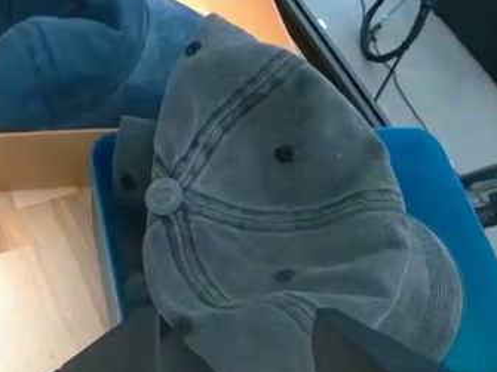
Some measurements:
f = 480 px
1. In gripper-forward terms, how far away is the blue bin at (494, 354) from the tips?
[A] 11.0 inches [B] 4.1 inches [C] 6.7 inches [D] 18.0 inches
[C]
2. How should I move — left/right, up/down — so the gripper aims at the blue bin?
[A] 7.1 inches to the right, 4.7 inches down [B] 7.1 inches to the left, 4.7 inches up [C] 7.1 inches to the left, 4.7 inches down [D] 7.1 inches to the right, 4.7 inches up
[A]
